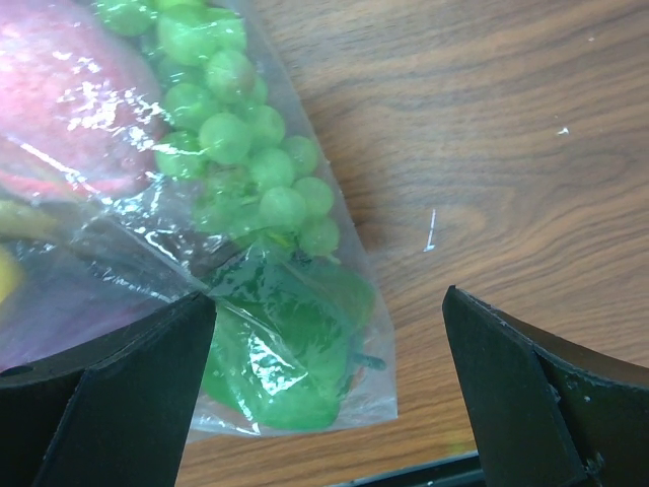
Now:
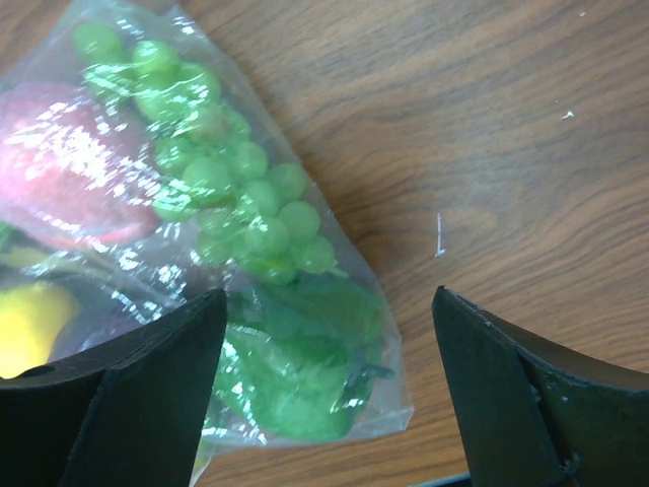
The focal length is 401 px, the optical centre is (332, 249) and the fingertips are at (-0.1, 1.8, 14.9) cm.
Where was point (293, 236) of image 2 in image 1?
[309, 212]
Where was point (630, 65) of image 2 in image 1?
[621, 94]
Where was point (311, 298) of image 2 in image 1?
[317, 280]
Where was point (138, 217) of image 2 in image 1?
[136, 168]
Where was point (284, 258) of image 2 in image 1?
[296, 234]
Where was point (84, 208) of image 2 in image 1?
[78, 146]
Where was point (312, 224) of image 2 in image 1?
[328, 203]
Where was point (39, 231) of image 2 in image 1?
[9, 167]
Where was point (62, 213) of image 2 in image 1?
[50, 147]
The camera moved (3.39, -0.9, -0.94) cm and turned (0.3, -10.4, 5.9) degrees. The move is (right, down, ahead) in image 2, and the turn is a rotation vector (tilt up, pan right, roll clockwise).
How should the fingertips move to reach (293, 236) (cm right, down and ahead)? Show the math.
Same point in image 1: (309, 212)
Lens distortion: small
Corrected for the turn = (309, 212) rotated by (-0.3, 10.4, -5.9) degrees = (378, 213)
Disparity in x = 378 - 293 = 85 px
Pixels from centre = 378 - 332 = 46 px
Depth = (focal length * move right - pixels from centre * move ahead) / disparity = (401 * 3.39 - 46 * (-0.94)) / 85 = (1359.39 - (-43.24)) / 85 = 1402.63 / 85 = 16.5 cm
Right of the camera = (x - centre x) * depth / focal length = (293 - 332) * 16.5 / 401 = -1.6 cm
Down from the camera = (y - centre y) * depth / focal length = (236 - 249) * 16.5 / 401 = -0.5 cm
From the fingertips = (right, down, depth) - fingertips = (-1.6, -0.5, 16.5) - (-0.1, 1.8, 14.9) = (-1.5, -2.3, 1.6) cm
If I closed now, would that point be between the fingertips? no
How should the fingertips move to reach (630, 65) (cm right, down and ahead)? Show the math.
Same point in image 1: (621, 94)
Lens distortion: small
Corrected for the turn = (621, 94) rotated by (-0.3, 10.4, -5.9) degrees = (727, 33)
Disparity in x = 727 - 630 = 97 px
Pixels from centre = 727 - 332 = 395 px
Depth = (focal length * move right - pixels from centre * move ahead) / disparity = (401 * 3.39 - 395 * (-0.94)) / 97 = (1359.39 - (-371.3)) / 97 = 1730.69 / 97 = 17.8 cm
Right of the camera ≈ 13.4 cm
Down from the camera ≈ -8.3 cm
From the fingertips = (right, down, depth) - fingertips = (13.4, -8.3, 17.8) - (-0.1, 1.8, 14.9) = (13.5, -10.1, 2.9) cm
If I closed now, would that point be between the fingertips? no
